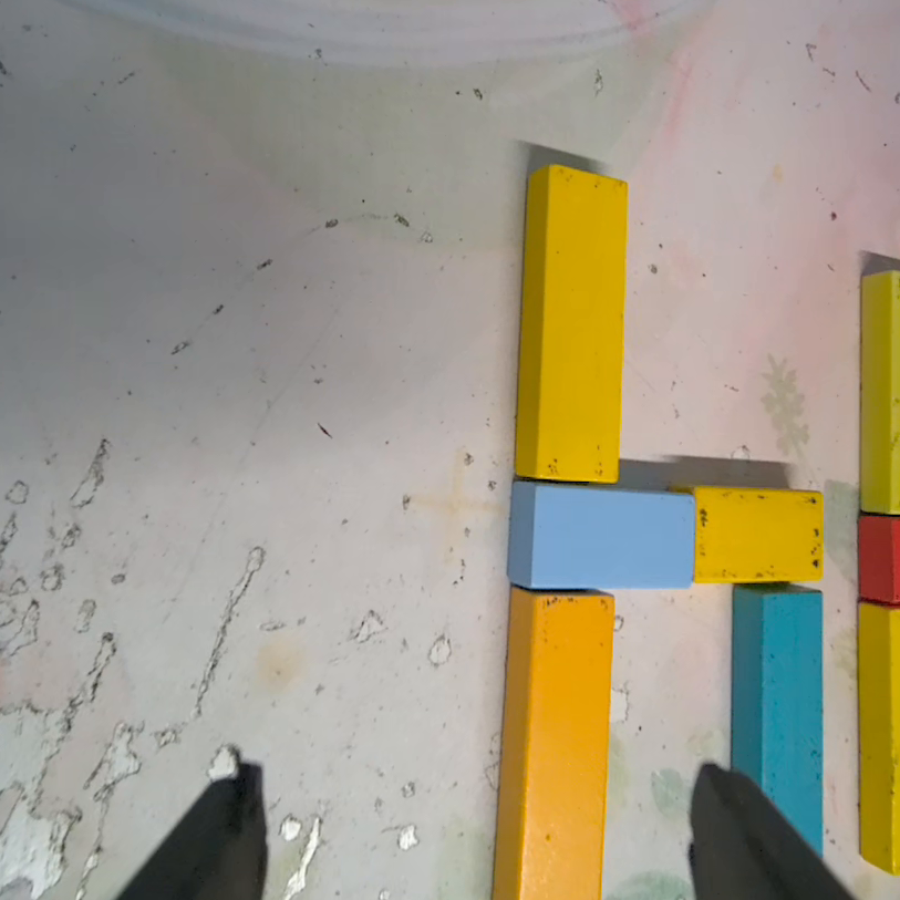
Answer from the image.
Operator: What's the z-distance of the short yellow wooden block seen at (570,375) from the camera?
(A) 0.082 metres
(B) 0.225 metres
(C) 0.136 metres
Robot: B
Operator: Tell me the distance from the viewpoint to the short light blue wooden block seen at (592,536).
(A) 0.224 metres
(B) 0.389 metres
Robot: A
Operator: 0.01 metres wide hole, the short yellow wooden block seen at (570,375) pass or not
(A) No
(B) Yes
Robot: A
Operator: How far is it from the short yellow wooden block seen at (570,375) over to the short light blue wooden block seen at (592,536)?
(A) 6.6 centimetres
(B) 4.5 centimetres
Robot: B
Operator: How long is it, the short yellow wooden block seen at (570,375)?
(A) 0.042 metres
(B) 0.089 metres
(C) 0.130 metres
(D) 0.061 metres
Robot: B
